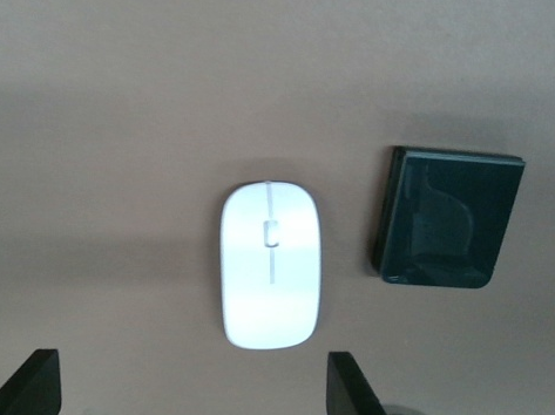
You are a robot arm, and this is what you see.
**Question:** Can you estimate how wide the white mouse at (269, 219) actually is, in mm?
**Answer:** ~55 mm

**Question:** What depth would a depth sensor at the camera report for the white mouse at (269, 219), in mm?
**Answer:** ~251 mm

